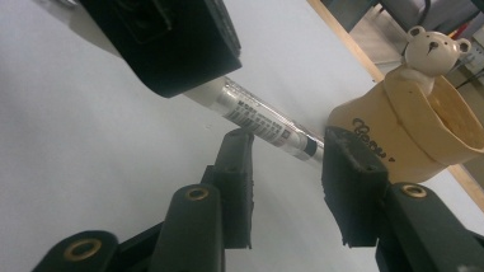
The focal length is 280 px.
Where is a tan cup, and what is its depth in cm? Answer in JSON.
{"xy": [423, 132], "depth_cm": 16.3}
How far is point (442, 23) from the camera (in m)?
2.823
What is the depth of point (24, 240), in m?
0.097
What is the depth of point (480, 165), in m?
1.289
